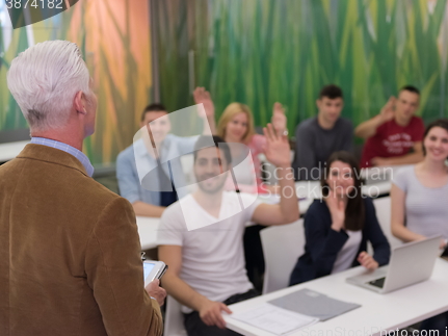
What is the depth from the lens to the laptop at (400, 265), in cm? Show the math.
Opposite edges: (346, 281), (439, 249)
True span across the line of sight ≈ 38.4 cm
Span in the image = √((439 - 346)² + (281 - 249)²) = 98 px
Focal length ≈ 560 px
Distance from the camera = focal length · true span / span in the image = 560 · 38.4 / 98 = 219.4 cm
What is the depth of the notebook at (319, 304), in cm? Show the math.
Opposite edges: (268, 301), (359, 306)
True span across the line of sight ≈ 33.4 cm
Span in the image = √((359 - 268)² + (306 - 301)²) = 91 px
Distance from the camera = focal length · true span / span in the image = 560 · 33.4 / 91 = 205.5 cm
